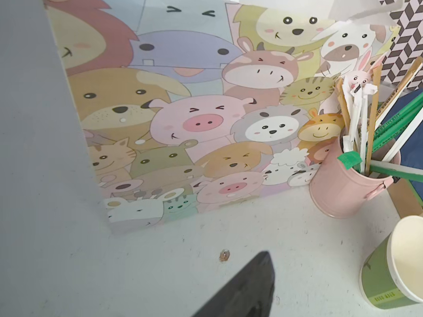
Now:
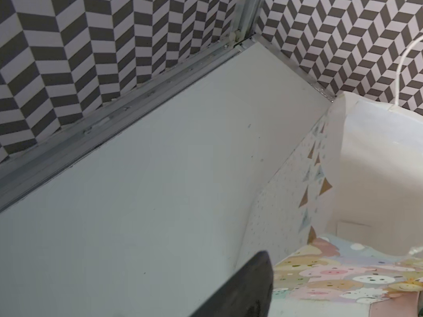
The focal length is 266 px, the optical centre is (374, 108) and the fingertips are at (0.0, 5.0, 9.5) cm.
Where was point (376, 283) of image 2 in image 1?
[282, 137]
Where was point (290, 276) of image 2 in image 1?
[148, 148]
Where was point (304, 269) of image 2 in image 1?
[148, 120]
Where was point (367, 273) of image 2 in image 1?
[252, 114]
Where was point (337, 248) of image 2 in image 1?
[109, 8]
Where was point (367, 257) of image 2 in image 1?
[173, 21]
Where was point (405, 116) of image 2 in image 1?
out of view
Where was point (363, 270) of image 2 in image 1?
[239, 106]
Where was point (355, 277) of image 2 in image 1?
[247, 132]
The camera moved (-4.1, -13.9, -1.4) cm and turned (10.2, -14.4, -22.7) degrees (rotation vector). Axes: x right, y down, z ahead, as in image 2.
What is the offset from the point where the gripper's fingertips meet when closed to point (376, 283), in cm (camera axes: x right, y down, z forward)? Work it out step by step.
Same point in image 1: (282, 137)
Lens distortion: small
Corrected for the turn = (282, 137) rotated by (-10.2, 14.4, 22.7) degrees = (336, 158)
Shift in y = 158 - 283 = -125 px
Pixels from centre = 158 - 108 = 50 px
Depth = (focal length * move down - pixels from centre * move ahead) / shift = (266 * (-13.9) - 50 * (-1.4)) / (-125) = (-3697.4 - (-70)) / (-125) = -3627.4 / (-125) = 29.0 cm
Right of the camera ≈ 0.1 cm
Down from the camera ≈ 17.8 cm
From the fingertips = (right, down, depth) - fingertips = (0.1, 17.8, 29.0) - (0.0, 5.0, 9.5) = (0.1, 12.8, 19.5) cm
Would closing now pinch that exact spot? no
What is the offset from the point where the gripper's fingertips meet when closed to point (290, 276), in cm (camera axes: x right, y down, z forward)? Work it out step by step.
Same point in image 1: (148, 148)
Lens distortion: small
Corrected for the turn = (148, 148) rotated by (-10.2, 14.4, 22.7) degrees = (235, 120)
Shift in y = 120 - 276 = -156 px
Pixels from centre = 120 - 108 = 12 px
Depth = (focal length * move down - pixels from centre * move ahead) / shift = (266 * (-13.9) - 12 * (-1.4)) / (-156) = (-3697.4 - (-16.8)) / (-156) = -3680.6 / (-156) = 23.6 cm
Right of the camera ≈ -7.6 cm
Down from the camera ≈ 13.9 cm
From the fingertips = (right, down, depth) - fingertips = (-7.6, 13.9, 23.6) - (0.0, 5.0, 9.5) = (-7.6, 8.9, 14.1) cm
Would closing now pinch that exact spot? no
